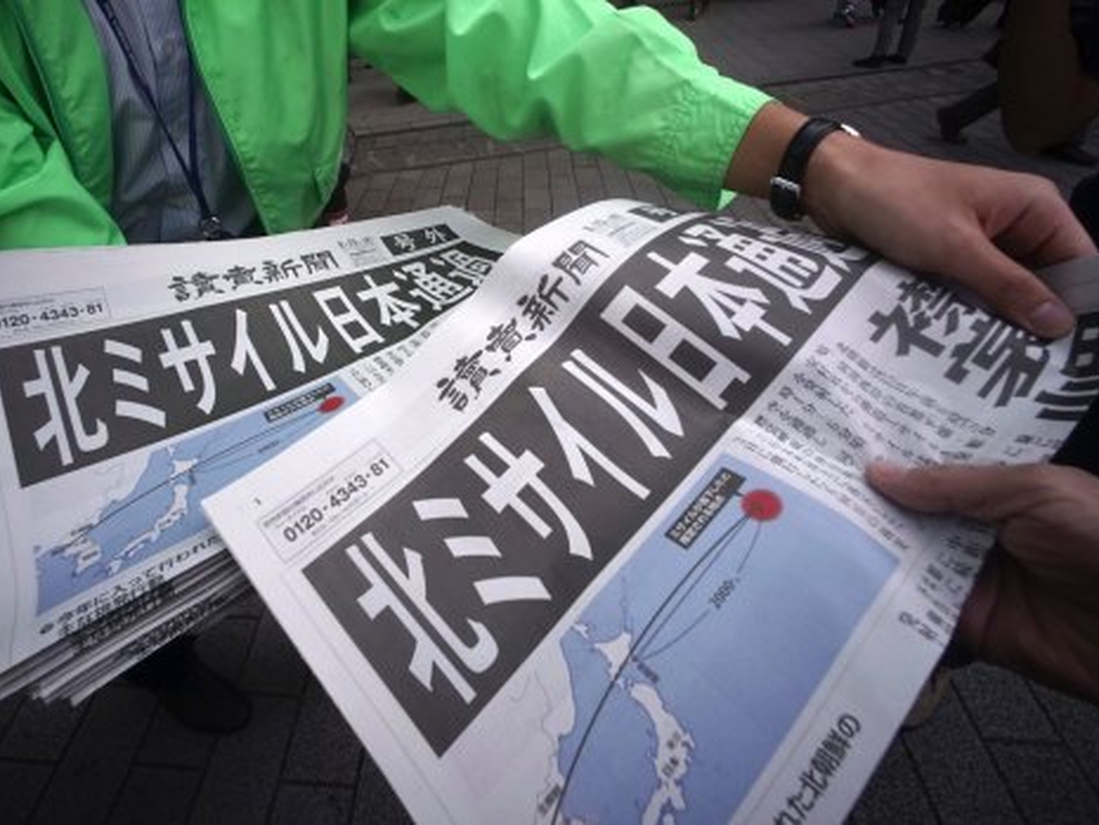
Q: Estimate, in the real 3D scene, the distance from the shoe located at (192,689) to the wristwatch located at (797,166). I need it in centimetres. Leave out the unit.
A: 78.5
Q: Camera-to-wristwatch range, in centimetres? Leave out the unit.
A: 46.7
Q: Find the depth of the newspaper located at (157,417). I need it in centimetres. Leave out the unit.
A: 43.9
